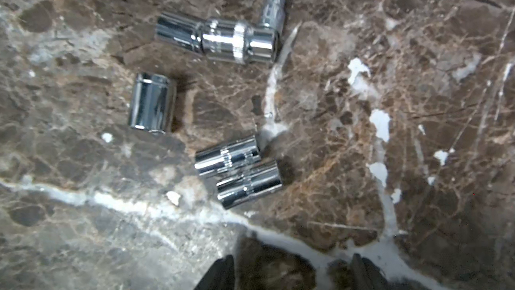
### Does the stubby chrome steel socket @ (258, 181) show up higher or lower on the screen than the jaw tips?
Higher

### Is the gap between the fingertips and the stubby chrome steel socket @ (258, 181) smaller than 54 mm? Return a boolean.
True

